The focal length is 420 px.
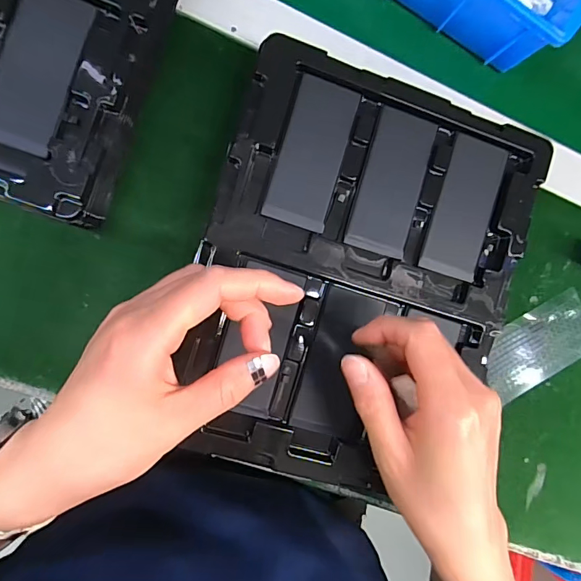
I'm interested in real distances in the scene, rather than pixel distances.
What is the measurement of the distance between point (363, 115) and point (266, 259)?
0.392 ft

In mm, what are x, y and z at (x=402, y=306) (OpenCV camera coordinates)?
(80, 12, 298)

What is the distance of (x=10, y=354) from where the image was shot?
0.982 ft

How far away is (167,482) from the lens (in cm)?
31.0

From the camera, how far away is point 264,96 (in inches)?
10.76

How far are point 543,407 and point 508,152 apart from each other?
0.717ft

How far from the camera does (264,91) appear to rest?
27.3cm

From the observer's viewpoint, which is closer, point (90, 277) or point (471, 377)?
point (471, 377)

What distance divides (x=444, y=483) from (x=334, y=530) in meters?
0.14

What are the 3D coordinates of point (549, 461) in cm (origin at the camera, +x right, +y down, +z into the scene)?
(22.7, 15.0, 36.7)

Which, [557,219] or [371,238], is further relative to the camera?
[557,219]

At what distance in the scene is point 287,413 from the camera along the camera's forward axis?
28.6cm

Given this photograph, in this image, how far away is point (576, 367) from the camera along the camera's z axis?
1.204ft

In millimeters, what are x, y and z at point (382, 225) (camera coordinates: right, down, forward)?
(65, -45, 292)

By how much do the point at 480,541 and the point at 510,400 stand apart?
0.17 metres

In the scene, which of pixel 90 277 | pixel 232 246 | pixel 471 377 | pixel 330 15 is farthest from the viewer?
pixel 330 15

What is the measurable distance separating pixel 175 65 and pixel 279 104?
0.303ft

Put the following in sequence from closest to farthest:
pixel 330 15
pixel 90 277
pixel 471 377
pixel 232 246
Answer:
pixel 471 377 → pixel 232 246 → pixel 90 277 → pixel 330 15

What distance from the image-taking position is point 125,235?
12.20 inches

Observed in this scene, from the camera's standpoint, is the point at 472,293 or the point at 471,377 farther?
the point at 472,293

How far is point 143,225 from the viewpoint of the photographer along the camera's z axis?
12.25 inches

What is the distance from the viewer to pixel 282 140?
277mm

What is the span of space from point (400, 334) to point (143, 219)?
20.4cm
